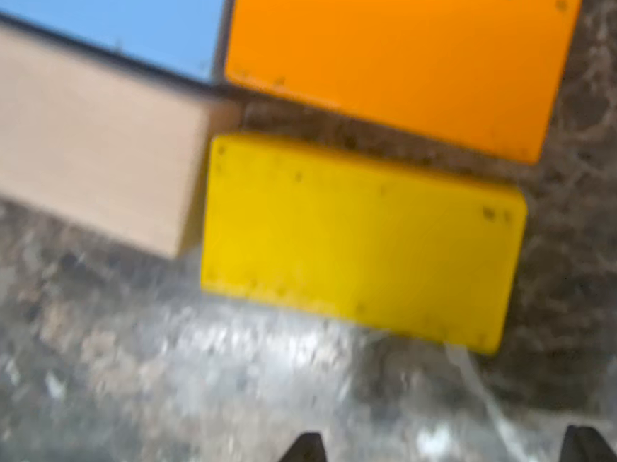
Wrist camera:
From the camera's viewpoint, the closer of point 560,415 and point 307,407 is point 560,415.
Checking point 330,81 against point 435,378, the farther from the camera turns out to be point 435,378.
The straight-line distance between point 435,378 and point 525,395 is 2.1 cm.
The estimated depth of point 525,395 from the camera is 10.2 cm.
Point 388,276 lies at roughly 9.0 cm from the camera.
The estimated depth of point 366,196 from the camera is 8.8 cm.
